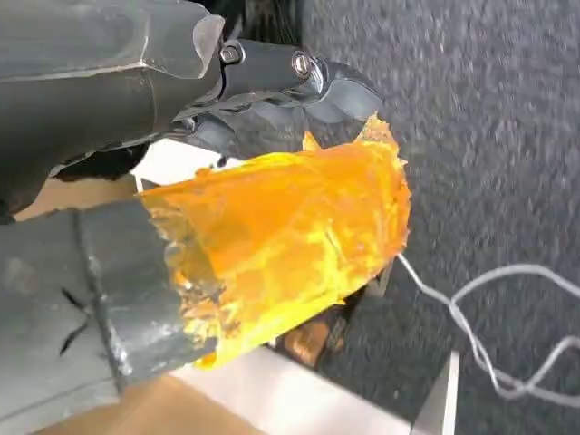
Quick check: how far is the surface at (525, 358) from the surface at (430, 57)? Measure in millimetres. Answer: roughly 557 millimetres
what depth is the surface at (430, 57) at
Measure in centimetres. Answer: Around 55.2 centimetres.
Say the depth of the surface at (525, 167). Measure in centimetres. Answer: 56.6 centimetres from the camera.
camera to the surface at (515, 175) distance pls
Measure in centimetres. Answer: 57.6 centimetres or so.
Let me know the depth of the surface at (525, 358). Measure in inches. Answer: Maybe 27.8 inches.
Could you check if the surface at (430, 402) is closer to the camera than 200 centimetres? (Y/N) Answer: Y
